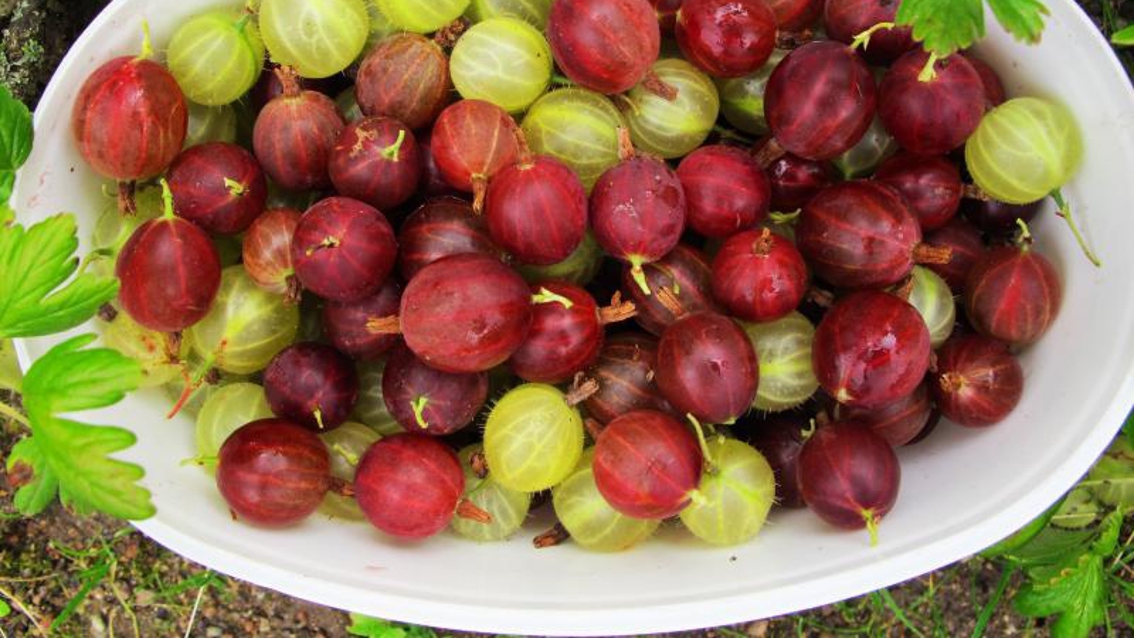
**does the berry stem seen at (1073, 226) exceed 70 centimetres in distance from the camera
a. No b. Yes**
a.

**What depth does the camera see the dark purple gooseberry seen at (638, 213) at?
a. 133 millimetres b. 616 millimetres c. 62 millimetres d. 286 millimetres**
d.

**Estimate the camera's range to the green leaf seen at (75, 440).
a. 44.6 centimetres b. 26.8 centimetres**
b.

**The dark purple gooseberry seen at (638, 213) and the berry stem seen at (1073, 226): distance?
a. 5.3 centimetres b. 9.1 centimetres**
b.

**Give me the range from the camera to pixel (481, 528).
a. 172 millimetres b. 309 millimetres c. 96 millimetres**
b.

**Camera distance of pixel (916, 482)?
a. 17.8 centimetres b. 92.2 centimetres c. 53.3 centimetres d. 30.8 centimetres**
d.

